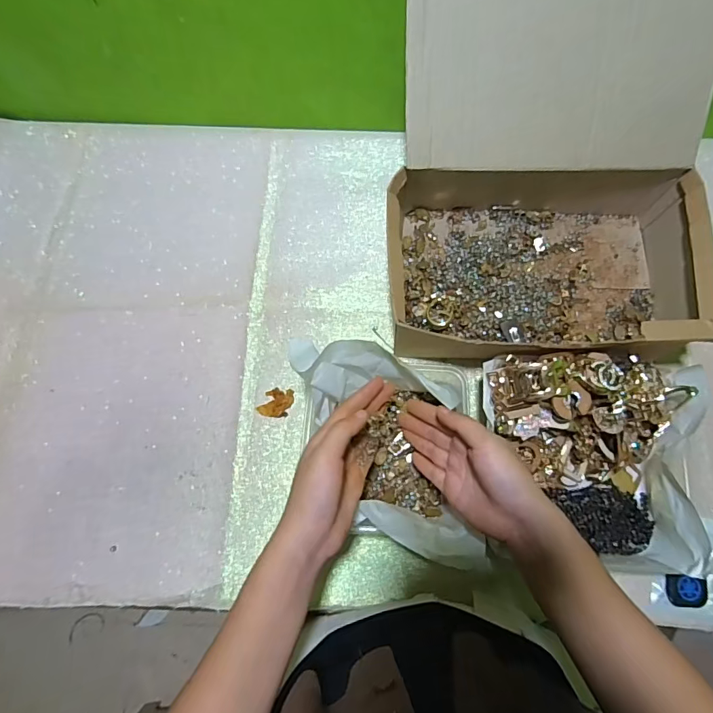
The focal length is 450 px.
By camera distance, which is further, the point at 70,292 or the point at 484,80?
the point at 70,292

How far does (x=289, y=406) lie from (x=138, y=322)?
0.716 ft

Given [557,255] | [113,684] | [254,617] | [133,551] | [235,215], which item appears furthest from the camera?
[113,684]

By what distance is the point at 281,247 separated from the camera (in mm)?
584

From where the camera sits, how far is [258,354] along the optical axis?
1.781 feet

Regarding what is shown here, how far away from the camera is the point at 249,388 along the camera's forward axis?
0.54m

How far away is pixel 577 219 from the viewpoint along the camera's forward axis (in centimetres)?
55.8

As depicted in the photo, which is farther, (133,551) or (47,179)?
(47,179)

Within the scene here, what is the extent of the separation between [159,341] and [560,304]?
0.49 meters

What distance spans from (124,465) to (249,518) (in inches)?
5.92

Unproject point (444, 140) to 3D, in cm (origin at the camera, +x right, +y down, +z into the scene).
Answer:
(9.6, -23.2, 46.4)

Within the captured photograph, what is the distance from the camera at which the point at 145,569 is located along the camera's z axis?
48.8cm

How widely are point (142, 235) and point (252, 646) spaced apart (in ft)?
1.64

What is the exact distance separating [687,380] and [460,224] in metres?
0.31

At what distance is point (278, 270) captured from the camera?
1.887ft

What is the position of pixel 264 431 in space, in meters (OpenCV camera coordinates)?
(-0.100, 0.084, 0.520)

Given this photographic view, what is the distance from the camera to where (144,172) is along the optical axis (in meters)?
0.62

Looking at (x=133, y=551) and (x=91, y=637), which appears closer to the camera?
(x=133, y=551)

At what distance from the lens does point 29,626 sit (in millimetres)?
1138

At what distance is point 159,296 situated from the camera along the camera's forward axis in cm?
57.9

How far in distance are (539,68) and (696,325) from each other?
0.30 meters

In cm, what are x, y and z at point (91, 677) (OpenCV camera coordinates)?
(-59.3, 72.4, 109.7)

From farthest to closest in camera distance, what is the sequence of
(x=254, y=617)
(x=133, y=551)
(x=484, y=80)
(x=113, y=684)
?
(x=113, y=684) → (x=133, y=551) → (x=484, y=80) → (x=254, y=617)
